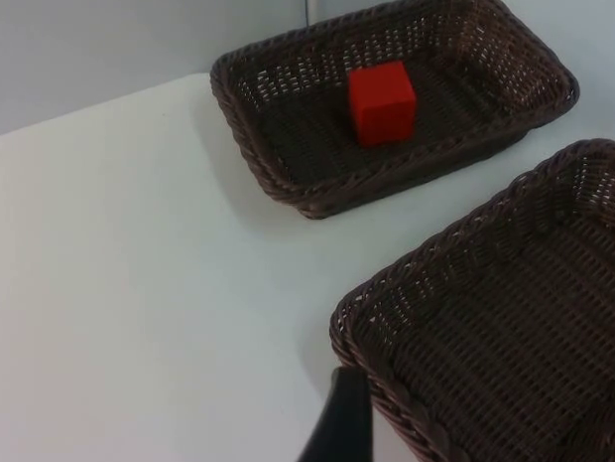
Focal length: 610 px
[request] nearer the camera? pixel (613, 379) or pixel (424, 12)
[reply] Pixel (613, 379)
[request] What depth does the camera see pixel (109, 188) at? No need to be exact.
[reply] 0.58m
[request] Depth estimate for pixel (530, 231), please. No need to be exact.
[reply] 0.50m
